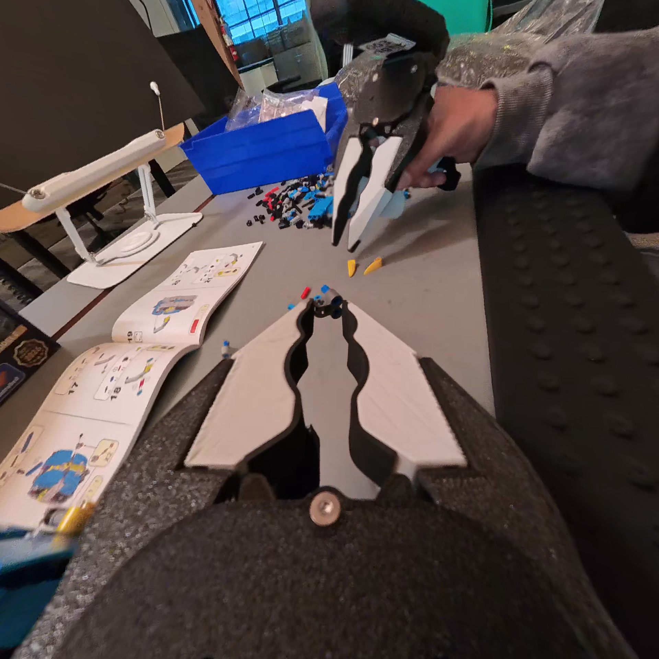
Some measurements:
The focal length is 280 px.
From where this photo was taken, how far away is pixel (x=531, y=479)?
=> Around 6.0 cm.
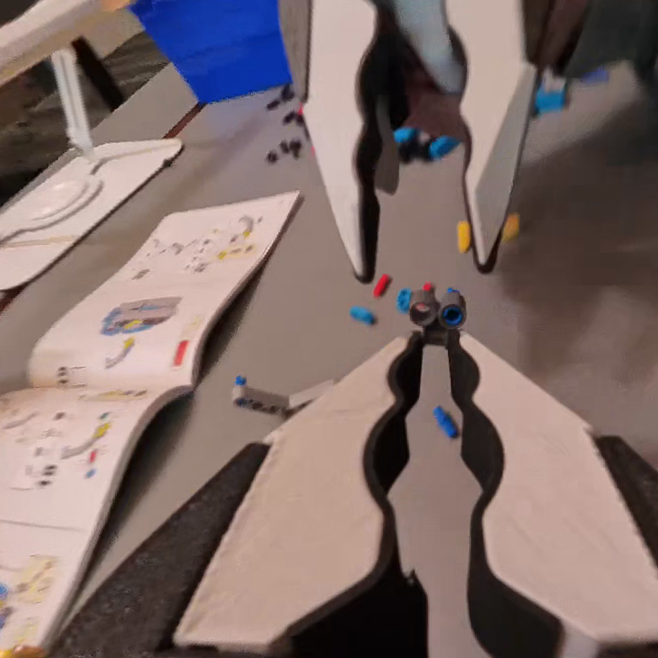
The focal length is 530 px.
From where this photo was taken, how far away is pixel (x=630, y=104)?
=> Around 33.8 cm.
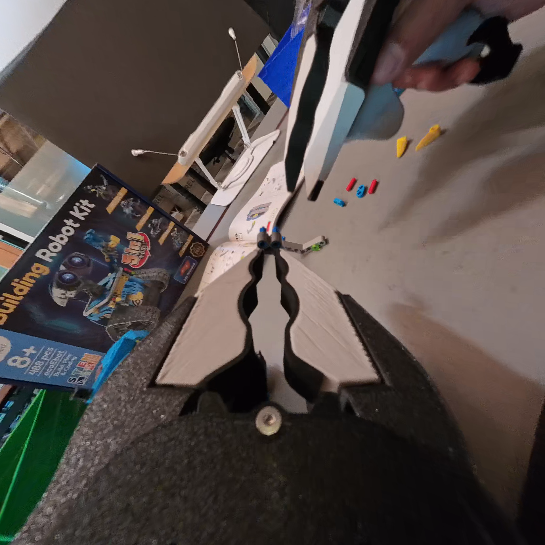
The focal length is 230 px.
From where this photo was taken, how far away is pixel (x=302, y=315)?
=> Around 8.6 cm.
